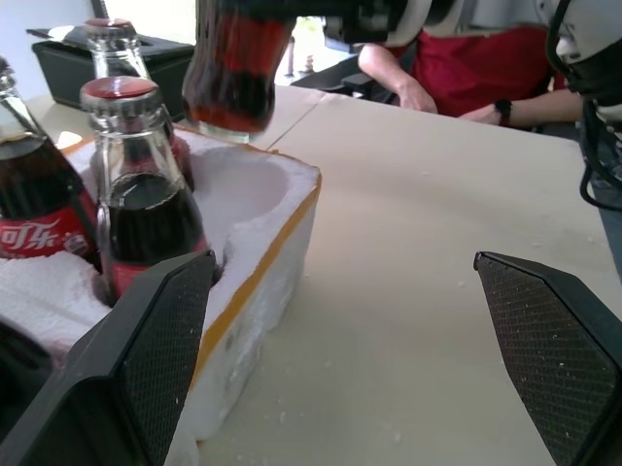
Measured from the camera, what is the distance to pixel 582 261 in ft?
1.19

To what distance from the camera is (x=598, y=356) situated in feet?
0.20

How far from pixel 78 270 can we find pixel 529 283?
0.650 ft

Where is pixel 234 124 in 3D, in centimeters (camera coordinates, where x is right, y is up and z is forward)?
(-4.3, 6.1, 21.5)

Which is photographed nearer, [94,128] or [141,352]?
[141,352]

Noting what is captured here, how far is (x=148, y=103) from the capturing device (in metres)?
0.15

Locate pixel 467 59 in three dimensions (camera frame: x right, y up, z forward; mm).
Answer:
(356, 394, 859)

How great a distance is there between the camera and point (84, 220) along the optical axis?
0.690 ft

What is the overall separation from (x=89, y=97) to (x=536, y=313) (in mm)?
161

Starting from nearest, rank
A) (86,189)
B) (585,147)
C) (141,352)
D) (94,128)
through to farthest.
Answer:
(141,352), (94,128), (86,189), (585,147)

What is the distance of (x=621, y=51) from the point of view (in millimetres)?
235

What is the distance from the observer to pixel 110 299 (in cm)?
19.0

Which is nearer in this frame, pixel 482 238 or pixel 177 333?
pixel 177 333

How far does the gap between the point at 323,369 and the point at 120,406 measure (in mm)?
217

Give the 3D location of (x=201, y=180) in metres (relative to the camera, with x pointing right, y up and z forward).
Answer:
(-0.080, 0.040, 0.283)

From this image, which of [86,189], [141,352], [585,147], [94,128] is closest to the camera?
[141,352]

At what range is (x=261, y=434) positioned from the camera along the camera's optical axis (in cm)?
22.6

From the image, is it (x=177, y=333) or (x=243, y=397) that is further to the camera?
(x=243, y=397)

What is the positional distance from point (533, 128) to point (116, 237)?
0.87m

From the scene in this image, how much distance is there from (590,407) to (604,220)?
0.46 metres

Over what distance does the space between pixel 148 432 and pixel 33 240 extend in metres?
0.18

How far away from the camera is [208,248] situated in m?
0.21

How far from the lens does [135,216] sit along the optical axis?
168 mm
